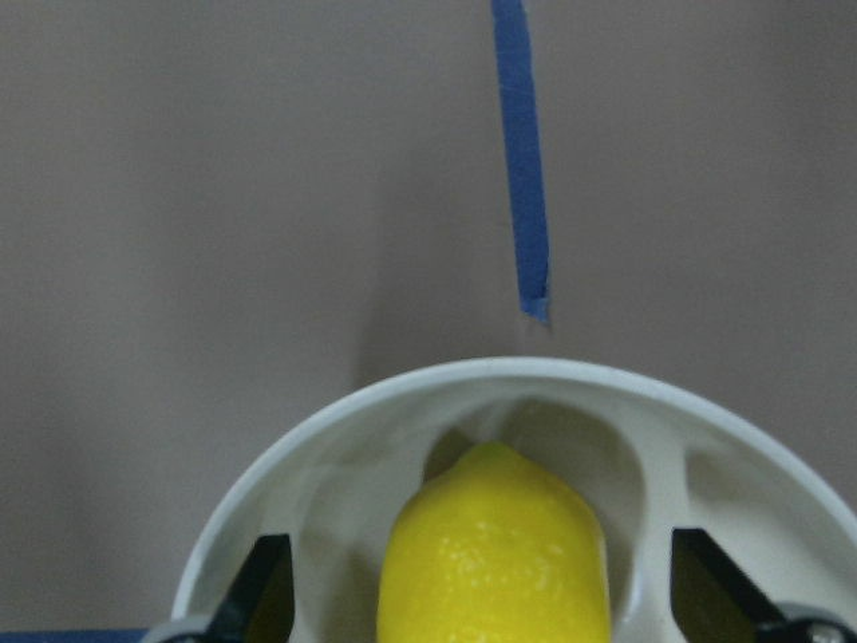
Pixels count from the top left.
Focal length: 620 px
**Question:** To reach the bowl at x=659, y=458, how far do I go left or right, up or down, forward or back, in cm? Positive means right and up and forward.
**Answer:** 6, 1, 3

